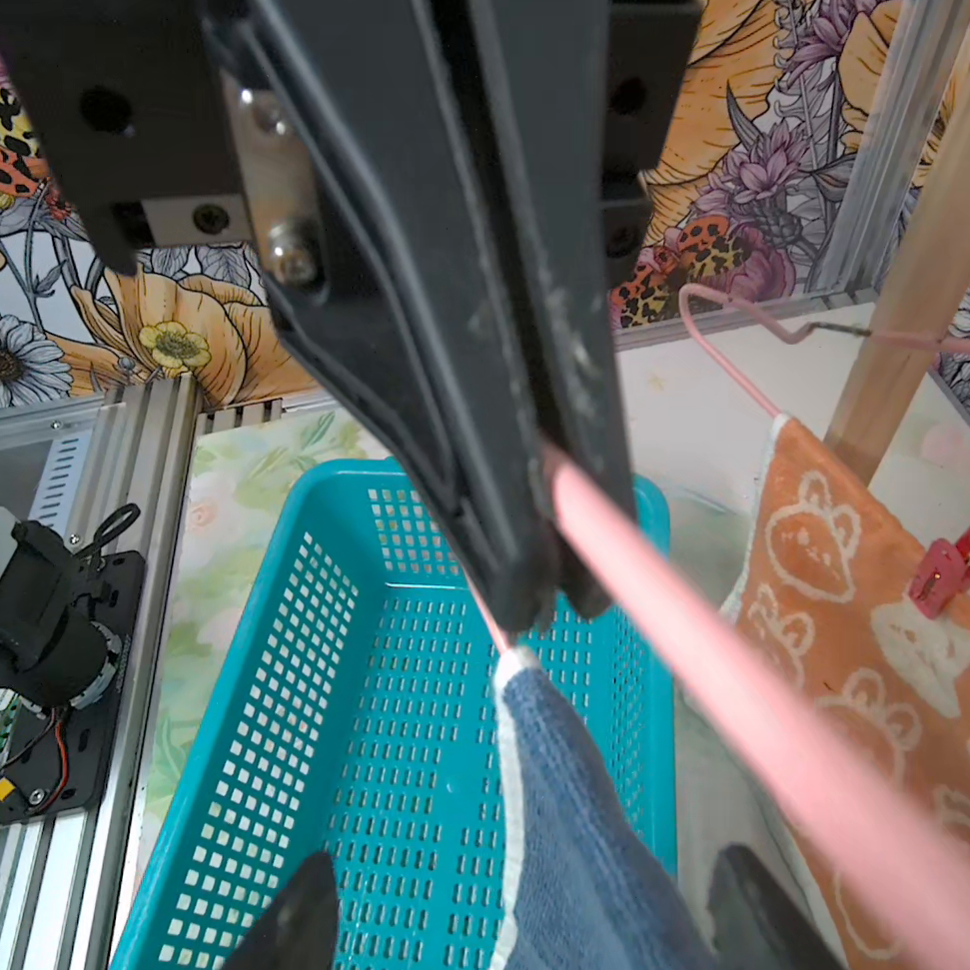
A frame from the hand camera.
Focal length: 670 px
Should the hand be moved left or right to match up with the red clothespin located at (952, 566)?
right
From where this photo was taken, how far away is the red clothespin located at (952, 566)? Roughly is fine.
234 millimetres
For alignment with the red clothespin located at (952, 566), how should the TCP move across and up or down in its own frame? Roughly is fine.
148 millimetres to the right, 39 millimetres down
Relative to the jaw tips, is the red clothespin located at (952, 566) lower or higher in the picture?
higher
